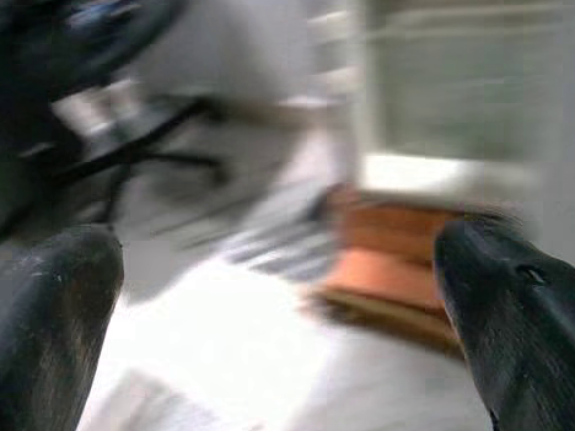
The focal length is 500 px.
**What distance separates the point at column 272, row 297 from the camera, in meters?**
The depth is 1.004 meters.

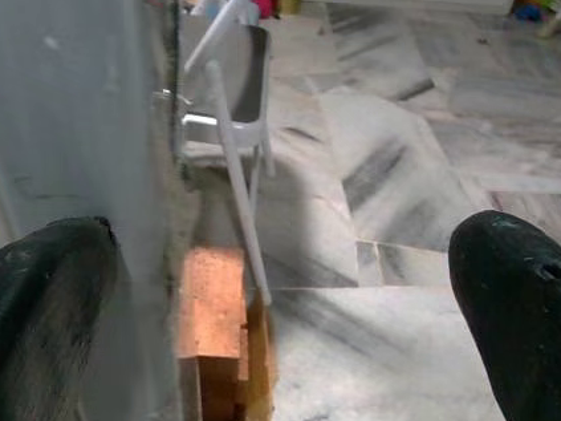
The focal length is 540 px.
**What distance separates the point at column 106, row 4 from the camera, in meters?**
The depth is 0.078 meters.

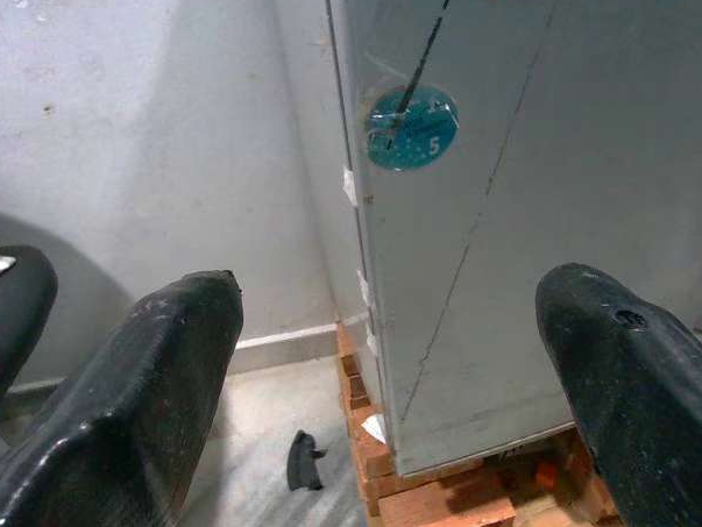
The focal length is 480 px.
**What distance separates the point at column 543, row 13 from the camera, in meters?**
The depth is 0.343 meters.

